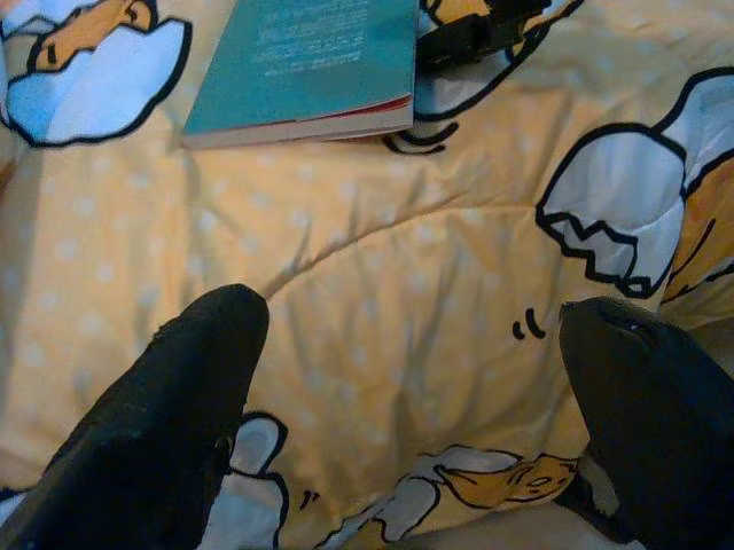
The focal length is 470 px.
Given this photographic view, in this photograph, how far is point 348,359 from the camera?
260mm

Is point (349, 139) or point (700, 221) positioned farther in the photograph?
point (700, 221)

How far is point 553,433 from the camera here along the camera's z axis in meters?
0.414

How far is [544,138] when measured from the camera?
0.889 ft

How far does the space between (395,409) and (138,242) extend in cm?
17.4

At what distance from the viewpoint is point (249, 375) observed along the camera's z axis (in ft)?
0.310

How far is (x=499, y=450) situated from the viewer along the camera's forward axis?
428 millimetres

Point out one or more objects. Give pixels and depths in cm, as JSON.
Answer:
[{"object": "book", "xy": [310, 57], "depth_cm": 30.0}]

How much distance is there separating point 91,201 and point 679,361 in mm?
278

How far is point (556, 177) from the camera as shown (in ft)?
0.890

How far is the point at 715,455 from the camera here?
62 mm

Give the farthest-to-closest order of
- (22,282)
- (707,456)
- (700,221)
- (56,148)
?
(700,221) > (56,148) > (22,282) > (707,456)

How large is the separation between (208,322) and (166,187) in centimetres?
20.8

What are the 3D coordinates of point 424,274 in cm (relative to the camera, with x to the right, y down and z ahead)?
(3.0, 0.0, 26.0)

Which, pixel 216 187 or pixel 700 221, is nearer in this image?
pixel 216 187

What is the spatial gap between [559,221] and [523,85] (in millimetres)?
85

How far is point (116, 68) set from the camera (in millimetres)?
314

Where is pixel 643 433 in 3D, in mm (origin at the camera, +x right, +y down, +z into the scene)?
(43, 25, 74)
